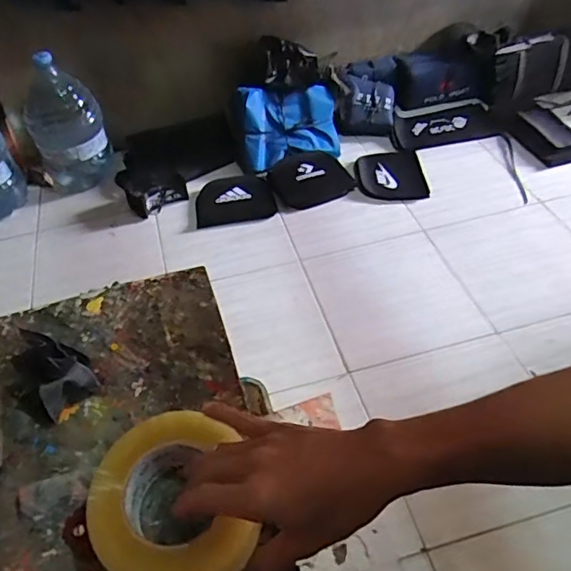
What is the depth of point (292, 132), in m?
1.76
